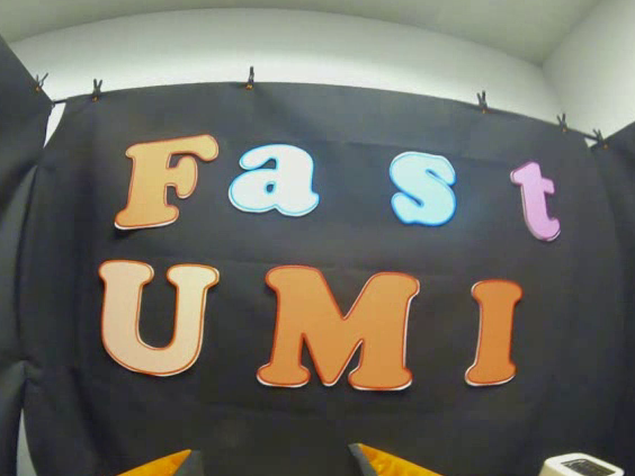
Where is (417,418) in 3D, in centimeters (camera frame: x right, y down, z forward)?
(25.3, 47.8, 74.0)

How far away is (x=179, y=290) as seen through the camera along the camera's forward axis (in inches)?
31.19

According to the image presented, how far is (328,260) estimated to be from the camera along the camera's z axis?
83.5cm

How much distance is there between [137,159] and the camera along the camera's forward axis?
87.7cm

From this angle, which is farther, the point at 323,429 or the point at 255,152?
the point at 255,152

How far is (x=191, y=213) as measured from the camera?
0.846 meters

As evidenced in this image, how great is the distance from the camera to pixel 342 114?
0.952m

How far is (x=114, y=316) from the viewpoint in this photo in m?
0.767

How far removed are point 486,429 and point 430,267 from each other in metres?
0.513

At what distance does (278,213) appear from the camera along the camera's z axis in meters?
0.858

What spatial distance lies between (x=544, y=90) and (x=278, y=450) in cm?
208.4

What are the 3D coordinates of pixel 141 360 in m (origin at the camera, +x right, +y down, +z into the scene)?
(-0.424, 0.334, 0.748)

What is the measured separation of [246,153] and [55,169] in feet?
1.964

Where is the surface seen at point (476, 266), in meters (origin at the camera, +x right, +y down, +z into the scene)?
(0.400, 0.071, 0.837)

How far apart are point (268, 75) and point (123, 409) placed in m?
1.355

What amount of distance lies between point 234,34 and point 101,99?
71.3 cm

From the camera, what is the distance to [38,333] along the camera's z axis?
710 mm

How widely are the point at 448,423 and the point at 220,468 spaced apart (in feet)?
1.916

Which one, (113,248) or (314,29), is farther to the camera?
(314,29)

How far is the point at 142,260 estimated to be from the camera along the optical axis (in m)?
0.815

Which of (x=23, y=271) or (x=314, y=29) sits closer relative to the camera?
(x=23, y=271)
